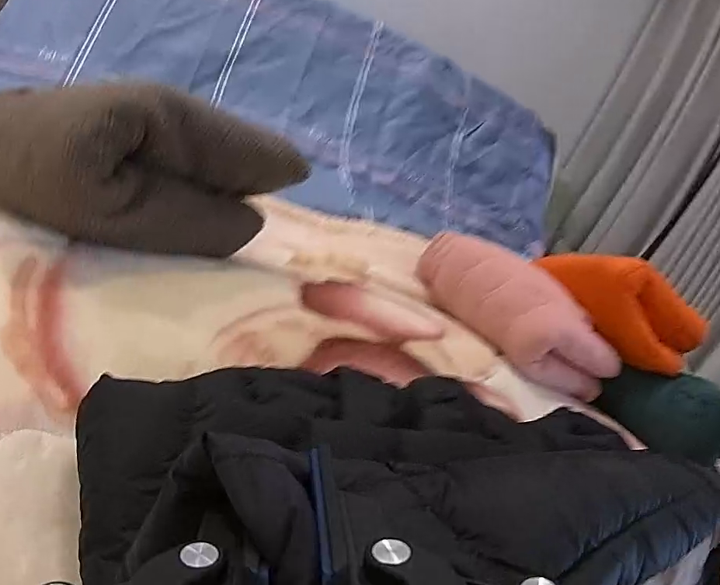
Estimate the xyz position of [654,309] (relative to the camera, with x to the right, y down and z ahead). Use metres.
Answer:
(0.425, 0.013, 0.598)

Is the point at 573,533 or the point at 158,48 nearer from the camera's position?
the point at 573,533

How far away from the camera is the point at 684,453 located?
533mm

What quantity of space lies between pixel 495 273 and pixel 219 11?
838 millimetres

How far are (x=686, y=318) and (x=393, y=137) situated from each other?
79.0 cm

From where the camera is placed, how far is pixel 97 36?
0.790 meters

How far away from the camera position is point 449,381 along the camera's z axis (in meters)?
0.342

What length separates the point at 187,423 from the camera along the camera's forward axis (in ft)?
0.659

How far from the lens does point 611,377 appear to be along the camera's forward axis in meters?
0.613

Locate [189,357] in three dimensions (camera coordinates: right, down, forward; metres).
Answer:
(-0.113, 0.043, 0.305)

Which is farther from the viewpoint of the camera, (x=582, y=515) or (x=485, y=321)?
(x=485, y=321)

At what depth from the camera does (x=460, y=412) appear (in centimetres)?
30.4

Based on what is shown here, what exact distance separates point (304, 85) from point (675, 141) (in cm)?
122.2

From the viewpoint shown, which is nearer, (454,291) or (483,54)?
(454,291)

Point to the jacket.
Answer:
[457, 457]

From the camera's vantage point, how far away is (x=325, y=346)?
15.29 inches

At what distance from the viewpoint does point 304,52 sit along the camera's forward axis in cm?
102.7

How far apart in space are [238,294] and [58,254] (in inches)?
6.02
